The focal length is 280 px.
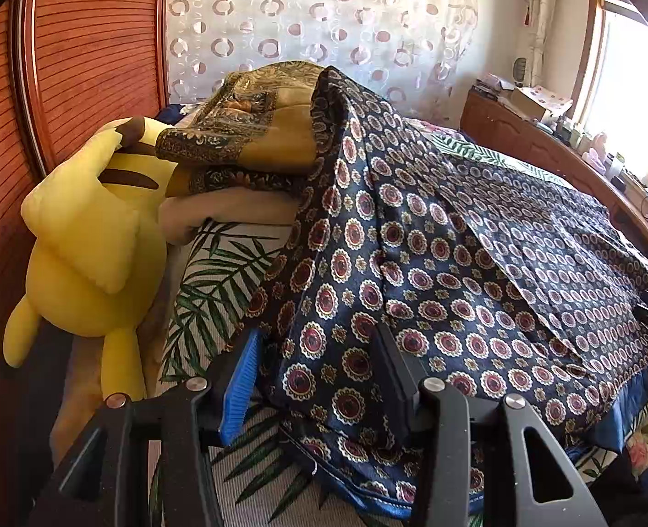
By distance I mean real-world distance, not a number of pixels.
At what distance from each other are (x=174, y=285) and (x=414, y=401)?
1.365 ft

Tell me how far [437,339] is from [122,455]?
13.4cm

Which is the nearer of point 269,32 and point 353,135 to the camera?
point 353,135

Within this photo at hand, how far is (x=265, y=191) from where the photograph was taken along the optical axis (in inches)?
7.30

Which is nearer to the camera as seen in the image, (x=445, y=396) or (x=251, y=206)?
(x=445, y=396)

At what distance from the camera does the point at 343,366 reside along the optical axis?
4.49 inches

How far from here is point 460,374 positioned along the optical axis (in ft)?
0.383

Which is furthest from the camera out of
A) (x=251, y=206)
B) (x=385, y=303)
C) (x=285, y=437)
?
(x=251, y=206)

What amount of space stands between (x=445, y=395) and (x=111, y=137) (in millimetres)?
434

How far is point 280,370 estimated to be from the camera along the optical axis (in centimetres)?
10.4

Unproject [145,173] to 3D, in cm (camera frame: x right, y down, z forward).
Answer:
(-25.7, -13.0, 33.6)

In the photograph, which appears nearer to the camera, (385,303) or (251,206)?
(385,303)

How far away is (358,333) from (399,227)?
6.7 cm

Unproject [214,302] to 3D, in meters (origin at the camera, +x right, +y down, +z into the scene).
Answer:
(-0.058, 0.021, 0.143)

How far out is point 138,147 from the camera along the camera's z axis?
33.2cm

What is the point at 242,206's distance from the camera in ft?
0.604

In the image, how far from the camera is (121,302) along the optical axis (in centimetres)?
27.5

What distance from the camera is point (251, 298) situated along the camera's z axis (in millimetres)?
150

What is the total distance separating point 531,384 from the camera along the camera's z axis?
11.4 cm

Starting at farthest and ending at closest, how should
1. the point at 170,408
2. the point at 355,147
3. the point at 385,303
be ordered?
1. the point at 355,147
2. the point at 385,303
3. the point at 170,408

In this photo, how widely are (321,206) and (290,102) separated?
0.183m

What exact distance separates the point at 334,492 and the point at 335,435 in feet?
0.079

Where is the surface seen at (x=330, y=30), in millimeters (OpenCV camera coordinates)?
(57, -1532, 1399)
